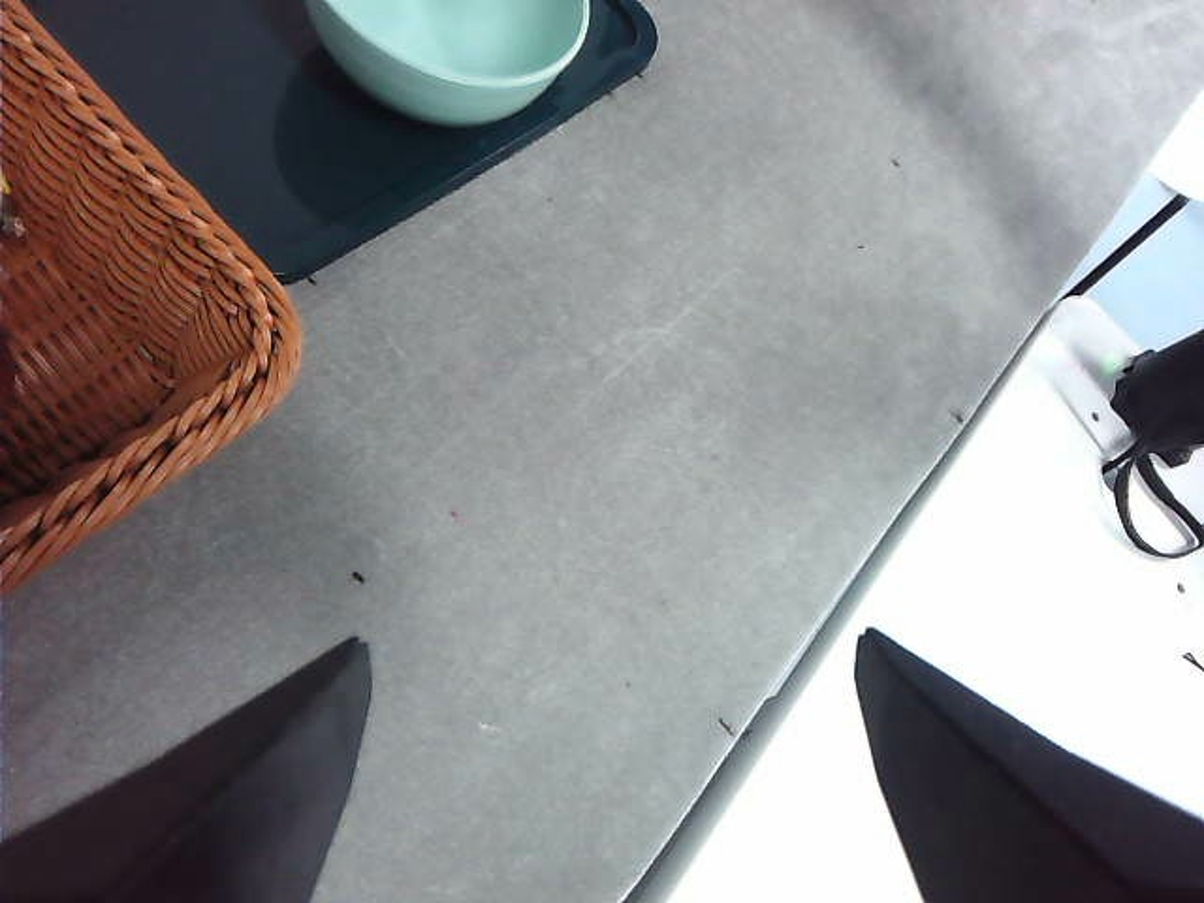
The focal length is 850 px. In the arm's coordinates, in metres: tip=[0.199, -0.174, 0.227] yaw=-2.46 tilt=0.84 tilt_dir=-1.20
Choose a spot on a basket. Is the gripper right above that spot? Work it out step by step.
Basket: pixel (157, 337)
Going straight down, the gripper lands at: (432, 769)
Offset right in the image ≈ -0.110 m
Offset up in the image ≈ 0.136 m
Image right, in the arm's axes = (cos(yaw), sin(yaw)) = (cos(-2.46), sin(-2.46)) = (-0.777, -0.630)
Image up, in the arm's axes = (-sin(yaw), cos(yaw)) = (0.630, -0.777)
Move = offset right · image right + offset up · image up = -0.110 · (-0.777, -0.630) + 0.136 · (0.630, -0.777) = (0.171, -0.036) m
Goal = tip + move = (0.199, -0.174) + (0.171, -0.036) = (0.370, -0.210) m
Length of the move = √(0.171² + (-0.036)²) = 0.175 m
Lined up (within 0.02 m)? 0.175 ≥ 0.02, so no
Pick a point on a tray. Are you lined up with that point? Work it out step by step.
Tray: pixel (228, 83)
Going straight down, the gripper lands at: (432, 769)
Offset right in the image ≈ -0.110 m
Offset up in the image ≈ 0.263 m
Image right, in the arm's axes = (cos(yaw), sin(yaw)) = (cos(-2.46), sin(-2.46)) = (-0.777, -0.630)
Image up, in the arm's axes = (-sin(yaw), cos(yaw)) = (0.630, -0.777)
Move = offset right · image right + offset up · image up = -0.110 · (-0.777, -0.630) + 0.263 · (0.630, -0.777) = (0.251, -0.135) m
Goal = tip + move = (0.199, -0.174) + (0.251, -0.135) = (0.450, -0.309) m
Length of the move = √(0.251² + (-0.135)²) = 0.285 m
Lined up (within 0.02 m)? 0.285 ≥ 0.02, so no
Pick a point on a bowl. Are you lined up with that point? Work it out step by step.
Bowl: pixel (465, 79)
Going straight down, the gripper lands at: (432, 769)
Offset right in the image ≈ -0.019 m (as if seen from straight overhead; perspective puts the point's pixel right of the landing spot)
Offset up in the image ≈ 0.250 m
Image right, in the arm's axes = (cos(yaw), sin(yaw)) = (cos(-2.46), sin(-2.46)) = (-0.777, -0.630)
Image up, in the arm's axes = (-sin(yaw), cos(yaw)) = (0.630, -0.777)
Move = offset right · image right + offset up · image up = -0.019 · (-0.777, -0.630) + 0.250 · (0.630, -0.777) = (0.172, -0.182) m
Goal = tip + move = (0.199, -0.174) + (0.172, -0.182) = (0.371, -0.356) m
Length of the move = √(0.172² + (-0.182)²) = 0.250 m
Lined up (within 0.02 m)? 0.250 ≥ 0.02, so no
